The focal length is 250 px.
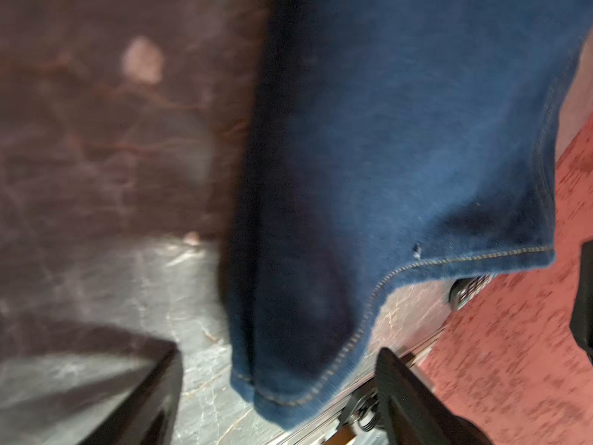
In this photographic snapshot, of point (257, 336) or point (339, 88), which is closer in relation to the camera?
point (339, 88)

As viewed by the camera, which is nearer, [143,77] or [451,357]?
[143,77]

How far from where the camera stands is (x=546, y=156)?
183 millimetres

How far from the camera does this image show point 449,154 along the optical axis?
10.9 cm

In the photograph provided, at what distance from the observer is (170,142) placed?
0.192 feet

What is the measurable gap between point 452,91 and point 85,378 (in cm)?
14.8

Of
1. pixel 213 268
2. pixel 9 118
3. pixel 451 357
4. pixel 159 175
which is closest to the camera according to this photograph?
pixel 9 118

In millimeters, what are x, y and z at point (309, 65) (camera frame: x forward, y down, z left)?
(64, -37, -3)

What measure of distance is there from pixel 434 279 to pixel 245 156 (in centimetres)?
13.8

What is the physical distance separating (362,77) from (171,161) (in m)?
0.06

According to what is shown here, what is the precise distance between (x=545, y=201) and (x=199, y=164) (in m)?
0.23

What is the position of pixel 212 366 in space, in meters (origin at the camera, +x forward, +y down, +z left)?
(0.111, 0.061, 0.038)

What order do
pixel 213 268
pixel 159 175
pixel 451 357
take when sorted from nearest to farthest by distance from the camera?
pixel 159 175 < pixel 213 268 < pixel 451 357

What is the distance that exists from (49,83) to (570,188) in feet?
2.43

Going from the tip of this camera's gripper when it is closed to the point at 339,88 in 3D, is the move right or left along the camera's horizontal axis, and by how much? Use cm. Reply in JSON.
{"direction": "right", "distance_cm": 1.9}

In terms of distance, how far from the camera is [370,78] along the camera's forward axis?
0.07 metres

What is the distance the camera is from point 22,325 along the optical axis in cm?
5.5

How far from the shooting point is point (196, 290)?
0.09 metres

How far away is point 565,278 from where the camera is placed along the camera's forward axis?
51.1 cm

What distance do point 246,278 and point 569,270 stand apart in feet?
2.22

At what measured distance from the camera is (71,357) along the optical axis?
0.07 m

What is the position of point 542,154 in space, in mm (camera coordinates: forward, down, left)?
(179, -42, -163)

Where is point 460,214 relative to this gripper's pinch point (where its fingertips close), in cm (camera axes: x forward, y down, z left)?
(6.0, -5.4, -10.3)

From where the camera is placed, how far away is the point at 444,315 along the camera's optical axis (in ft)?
1.70

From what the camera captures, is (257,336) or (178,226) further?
(257,336)

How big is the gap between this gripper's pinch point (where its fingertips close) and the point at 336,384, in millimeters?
24

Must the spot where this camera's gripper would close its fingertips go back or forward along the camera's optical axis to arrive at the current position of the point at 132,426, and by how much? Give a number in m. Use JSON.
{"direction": "back", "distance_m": 0.033}
